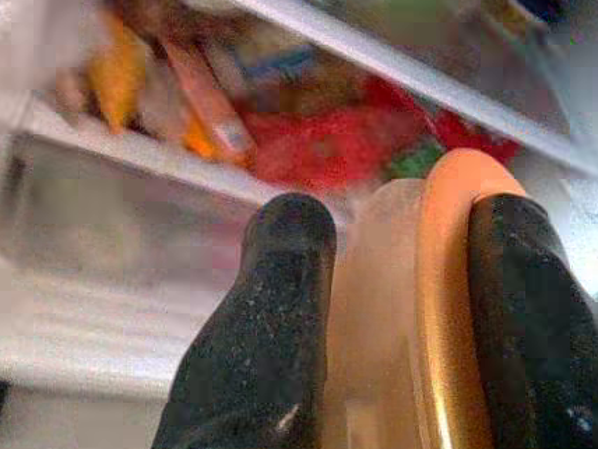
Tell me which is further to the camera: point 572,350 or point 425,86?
point 425,86

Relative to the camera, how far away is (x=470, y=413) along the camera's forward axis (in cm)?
6.5

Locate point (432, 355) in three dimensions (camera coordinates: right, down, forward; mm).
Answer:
(17, 16, 69)

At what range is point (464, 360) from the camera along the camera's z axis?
7.0 centimetres

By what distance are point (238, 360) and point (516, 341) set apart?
0.100 ft

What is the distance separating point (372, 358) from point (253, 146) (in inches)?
20.52

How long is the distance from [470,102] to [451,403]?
1.557ft

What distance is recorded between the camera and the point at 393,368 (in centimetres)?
7.5

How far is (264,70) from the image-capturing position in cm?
58.2

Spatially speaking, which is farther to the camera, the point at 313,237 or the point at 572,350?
the point at 313,237

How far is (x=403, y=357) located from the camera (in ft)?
0.241

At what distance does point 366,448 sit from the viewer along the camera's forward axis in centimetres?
7.6

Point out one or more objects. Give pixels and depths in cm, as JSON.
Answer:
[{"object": "orange lid", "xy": [424, 343], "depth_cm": 7.1}]

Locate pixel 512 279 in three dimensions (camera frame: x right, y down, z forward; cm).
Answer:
(2.6, 0.7, 6.8)

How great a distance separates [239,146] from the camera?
0.584 metres

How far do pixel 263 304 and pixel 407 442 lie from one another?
0.024m

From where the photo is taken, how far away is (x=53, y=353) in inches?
26.26

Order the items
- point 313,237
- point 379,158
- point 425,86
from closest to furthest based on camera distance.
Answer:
1. point 313,237
2. point 425,86
3. point 379,158
